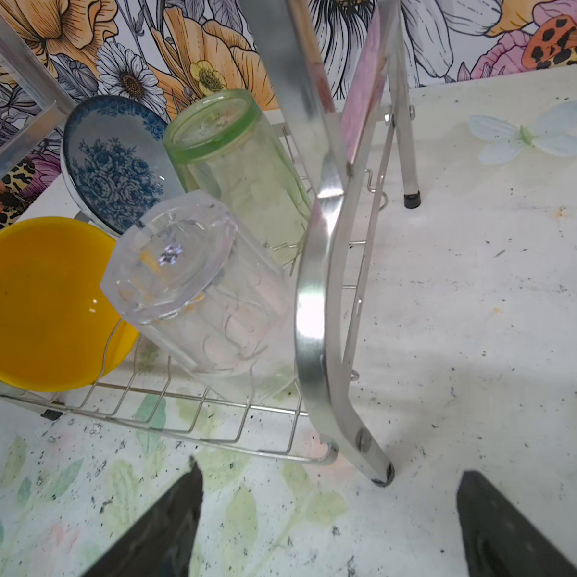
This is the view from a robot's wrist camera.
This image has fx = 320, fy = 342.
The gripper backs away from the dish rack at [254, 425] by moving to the right.
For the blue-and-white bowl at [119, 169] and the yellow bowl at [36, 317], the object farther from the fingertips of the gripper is the blue-and-white bowl.
